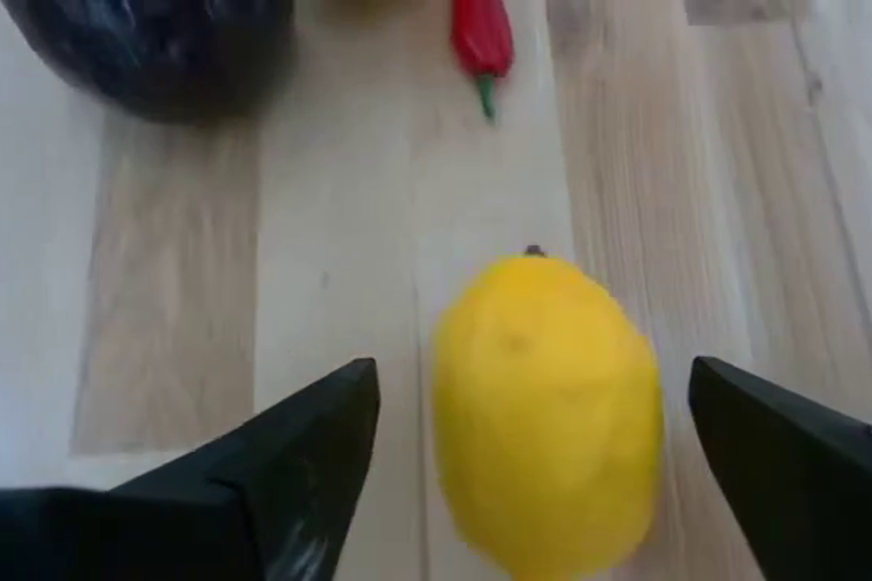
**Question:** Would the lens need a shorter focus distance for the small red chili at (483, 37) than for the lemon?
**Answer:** no

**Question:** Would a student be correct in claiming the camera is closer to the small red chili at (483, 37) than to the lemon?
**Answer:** no

